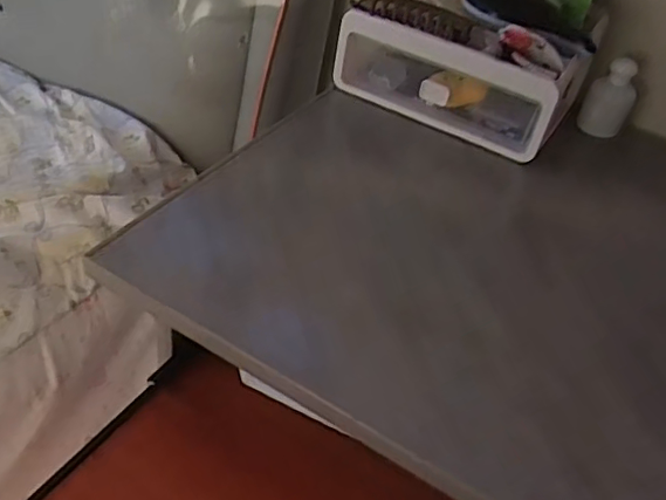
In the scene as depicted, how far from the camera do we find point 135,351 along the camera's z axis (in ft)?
2.974

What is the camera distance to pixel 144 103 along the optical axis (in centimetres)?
101.2

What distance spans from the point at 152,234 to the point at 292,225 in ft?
0.392

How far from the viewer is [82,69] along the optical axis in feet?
3.360

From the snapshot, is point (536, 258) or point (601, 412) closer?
point (601, 412)

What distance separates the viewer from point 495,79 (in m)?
0.716

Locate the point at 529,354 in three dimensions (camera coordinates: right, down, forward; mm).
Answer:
(152, 81, 530)

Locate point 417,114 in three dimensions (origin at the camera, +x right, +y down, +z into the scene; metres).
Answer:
(0.093, -0.150, 0.759)

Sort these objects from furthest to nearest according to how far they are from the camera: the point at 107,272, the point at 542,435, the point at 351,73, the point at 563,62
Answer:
the point at 351,73, the point at 563,62, the point at 107,272, the point at 542,435

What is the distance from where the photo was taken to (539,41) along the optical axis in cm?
65.9

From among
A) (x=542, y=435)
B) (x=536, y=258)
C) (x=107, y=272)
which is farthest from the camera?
(x=536, y=258)

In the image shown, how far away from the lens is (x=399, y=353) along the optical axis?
49.7 cm

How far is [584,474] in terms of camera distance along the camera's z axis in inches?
17.57

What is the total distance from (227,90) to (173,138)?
13.4 cm

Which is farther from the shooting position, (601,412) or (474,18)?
(474,18)

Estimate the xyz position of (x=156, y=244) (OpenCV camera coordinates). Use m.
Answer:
(-0.141, -0.005, 0.537)

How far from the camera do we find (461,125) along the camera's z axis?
749mm

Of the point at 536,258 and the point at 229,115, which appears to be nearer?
the point at 536,258

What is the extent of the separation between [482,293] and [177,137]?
61.6 centimetres

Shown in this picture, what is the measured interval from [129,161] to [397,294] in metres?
0.519

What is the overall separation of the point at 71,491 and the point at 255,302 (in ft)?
0.661

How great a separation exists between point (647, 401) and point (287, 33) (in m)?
0.615

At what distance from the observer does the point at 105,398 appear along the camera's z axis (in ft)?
2.899
